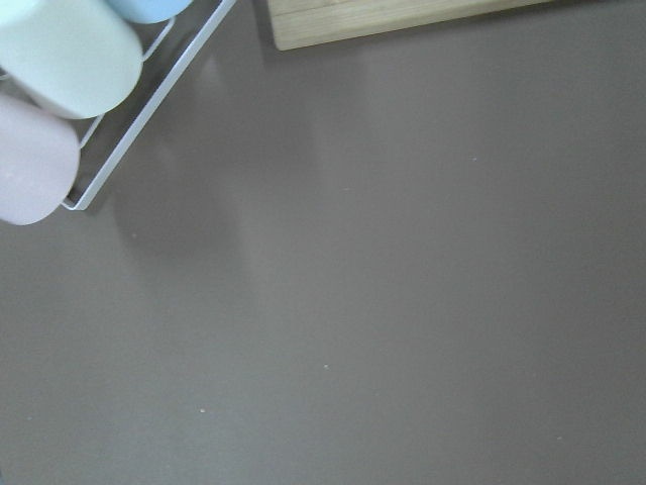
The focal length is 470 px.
Tell me how far into the scene the surface at x=292, y=120 sits, measured from the camera. (Unit: inches) Just the number. Answer: 14.5
Straight-line distance, the surface at x=586, y=129 to the surface at x=292, y=120, in inches? Just the number. Answer: 8.8
What's the camera depth reading for the surface at x=397, y=166, in inches? Just the number. Answer: 14.4
The surface at x=395, y=130: more than 6 in from the lens or not? Yes or no? Answer: Yes.
Quick one: depth of the surface at x=604, y=78, in inches? Just the number. Answer: 13.7
How far is the surface at x=477, y=299 from where the picture was taken, in inches? Just the number. Answer: 14.4
Q: distance between the surface at x=604, y=78 and the surface at x=395, y=130, in inches? Just the number. Answer: 6.2
